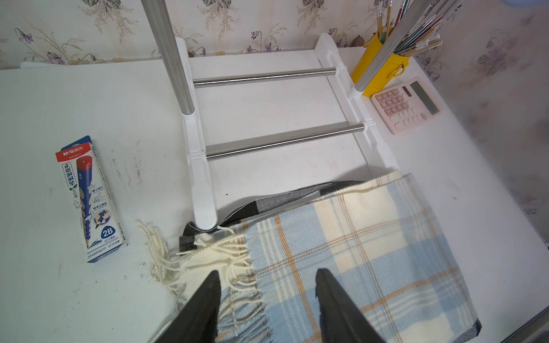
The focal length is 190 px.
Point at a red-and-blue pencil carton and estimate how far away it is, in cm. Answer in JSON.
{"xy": [89, 202], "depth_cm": 29.4}
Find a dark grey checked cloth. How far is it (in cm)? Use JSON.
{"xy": [258, 205], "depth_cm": 34.4}
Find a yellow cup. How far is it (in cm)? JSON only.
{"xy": [389, 74], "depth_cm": 44.9}
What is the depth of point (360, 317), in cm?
6.5
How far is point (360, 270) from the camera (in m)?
0.32
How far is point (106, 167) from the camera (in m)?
0.33
